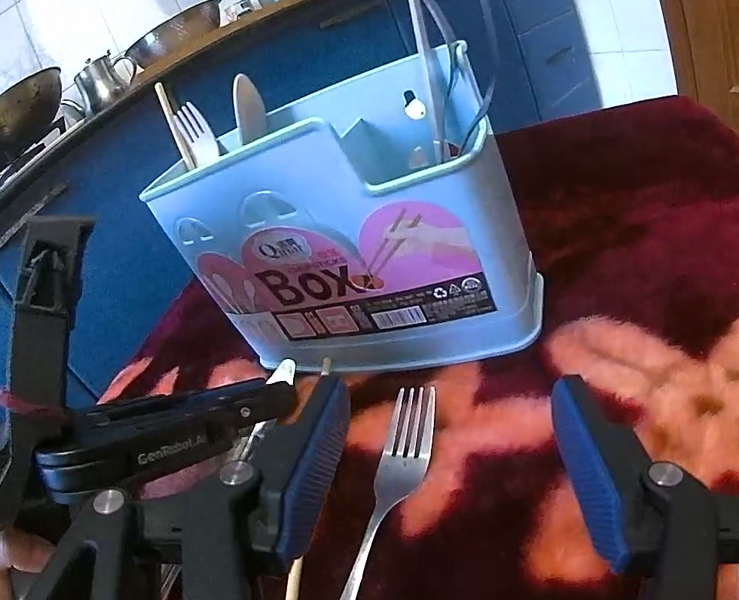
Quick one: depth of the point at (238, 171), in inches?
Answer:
7.7 inches
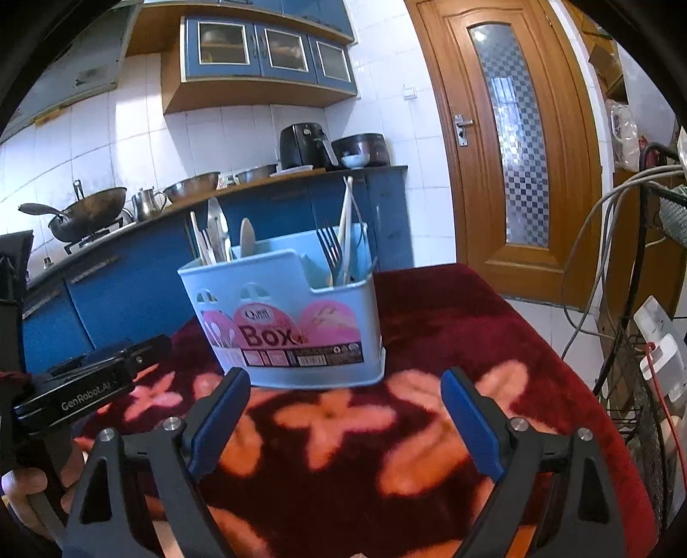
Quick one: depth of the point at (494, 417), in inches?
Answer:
2.8 inches
